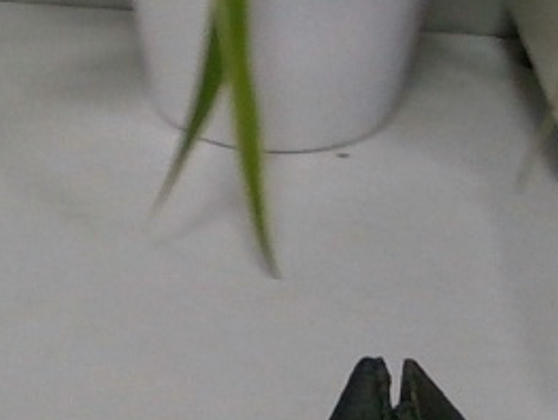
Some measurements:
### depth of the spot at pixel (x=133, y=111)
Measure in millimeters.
479mm

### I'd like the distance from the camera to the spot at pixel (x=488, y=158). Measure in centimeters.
44.9cm

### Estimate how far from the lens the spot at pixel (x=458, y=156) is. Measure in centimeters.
44.8cm

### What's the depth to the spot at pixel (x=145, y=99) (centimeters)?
49.3cm

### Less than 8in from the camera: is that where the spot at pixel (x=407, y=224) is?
nope

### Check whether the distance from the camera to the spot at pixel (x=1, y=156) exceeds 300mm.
yep

